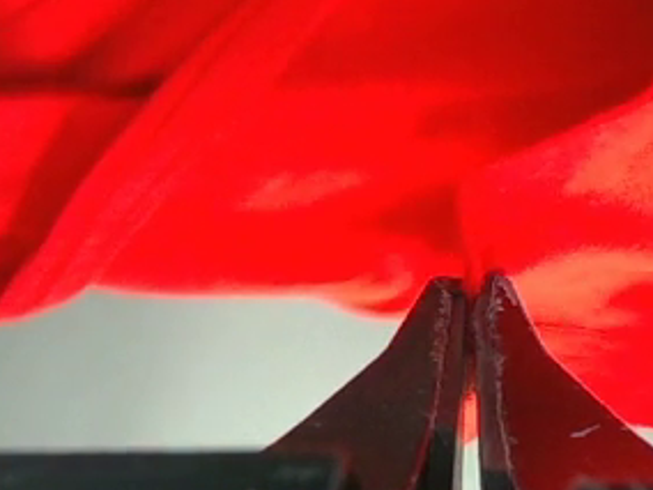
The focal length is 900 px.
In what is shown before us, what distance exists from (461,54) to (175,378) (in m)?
0.119

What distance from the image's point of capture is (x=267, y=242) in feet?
0.595

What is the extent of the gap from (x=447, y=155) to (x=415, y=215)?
0.052ft

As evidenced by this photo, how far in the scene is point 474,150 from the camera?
173 millimetres

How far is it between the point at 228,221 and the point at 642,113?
8.1 centimetres

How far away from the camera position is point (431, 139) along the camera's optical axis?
0.170 m

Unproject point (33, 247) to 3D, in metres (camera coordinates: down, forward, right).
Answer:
(0.000, 0.167, -0.051)

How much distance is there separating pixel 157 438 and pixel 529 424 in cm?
18.7

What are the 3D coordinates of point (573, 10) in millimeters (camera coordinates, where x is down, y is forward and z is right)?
(-42, 156, 45)

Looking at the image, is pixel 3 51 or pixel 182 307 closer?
pixel 3 51

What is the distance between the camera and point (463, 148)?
172 millimetres

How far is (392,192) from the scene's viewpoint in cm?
17.8

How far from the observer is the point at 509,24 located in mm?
157

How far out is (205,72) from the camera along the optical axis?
0.148m

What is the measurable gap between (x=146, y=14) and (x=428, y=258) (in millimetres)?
77

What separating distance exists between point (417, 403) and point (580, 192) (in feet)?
0.316

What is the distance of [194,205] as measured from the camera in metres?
0.173

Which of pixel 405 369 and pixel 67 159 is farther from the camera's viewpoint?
pixel 67 159

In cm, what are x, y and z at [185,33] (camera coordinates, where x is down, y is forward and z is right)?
(-3.4, 14.7, -2.2)

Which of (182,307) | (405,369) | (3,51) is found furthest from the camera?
(182,307)

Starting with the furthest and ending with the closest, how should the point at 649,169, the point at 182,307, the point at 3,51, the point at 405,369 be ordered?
1. the point at 182,307
2. the point at 649,169
3. the point at 3,51
4. the point at 405,369

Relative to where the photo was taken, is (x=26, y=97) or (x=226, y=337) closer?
(x=26, y=97)

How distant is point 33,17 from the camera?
0.144 m
